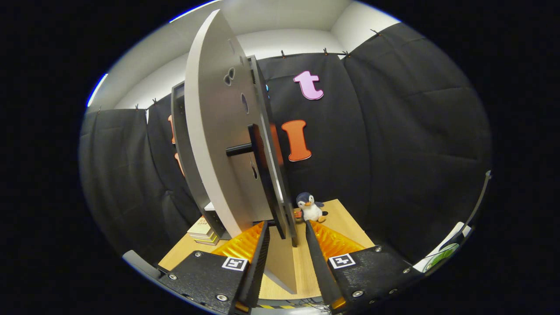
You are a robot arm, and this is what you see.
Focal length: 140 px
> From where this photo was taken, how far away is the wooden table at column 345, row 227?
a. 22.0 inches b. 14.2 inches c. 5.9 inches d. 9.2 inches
a
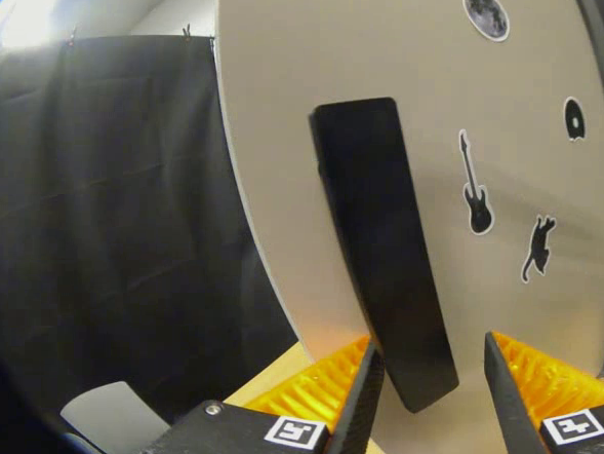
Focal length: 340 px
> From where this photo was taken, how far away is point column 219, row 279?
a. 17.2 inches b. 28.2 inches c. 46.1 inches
c
